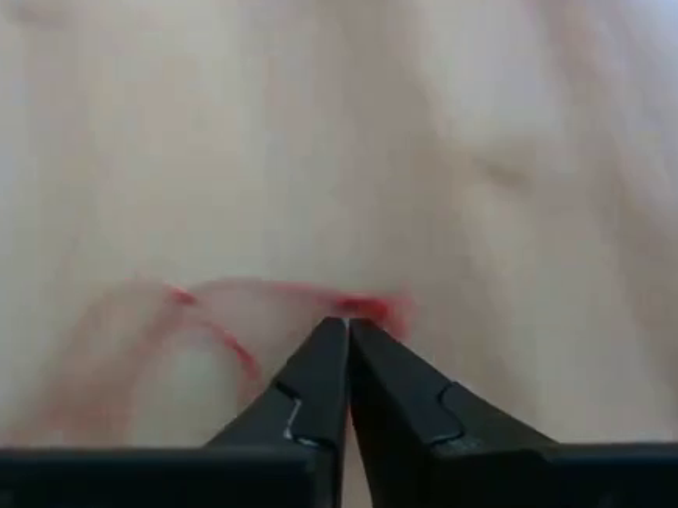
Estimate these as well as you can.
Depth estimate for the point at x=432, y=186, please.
11.9 cm

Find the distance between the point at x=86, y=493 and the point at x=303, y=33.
11.3 cm

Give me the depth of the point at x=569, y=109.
12.4 cm

